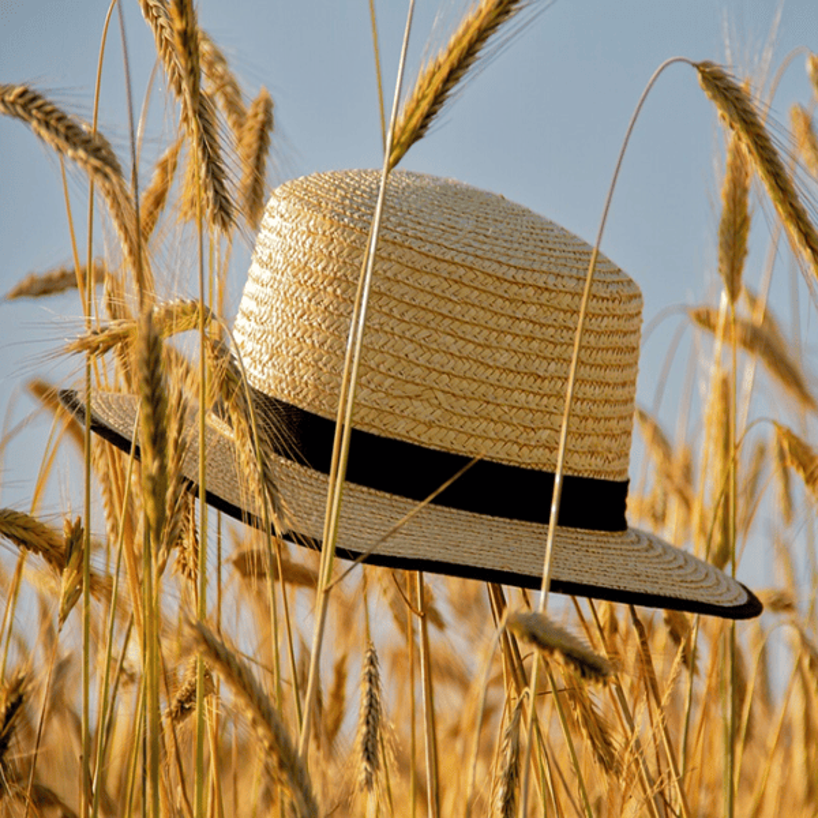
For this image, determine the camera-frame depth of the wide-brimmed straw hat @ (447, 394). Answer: It's roughly 73.3 centimetres from the lens.
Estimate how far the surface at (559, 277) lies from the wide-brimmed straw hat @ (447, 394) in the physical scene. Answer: ~7.5 centimetres
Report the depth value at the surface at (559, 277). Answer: Approximately 74.2 centimetres.
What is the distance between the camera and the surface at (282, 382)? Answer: I'd say 73.4 centimetres.
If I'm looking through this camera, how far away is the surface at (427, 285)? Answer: Around 72.4 centimetres.
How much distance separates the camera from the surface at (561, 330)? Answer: 74.2 centimetres.
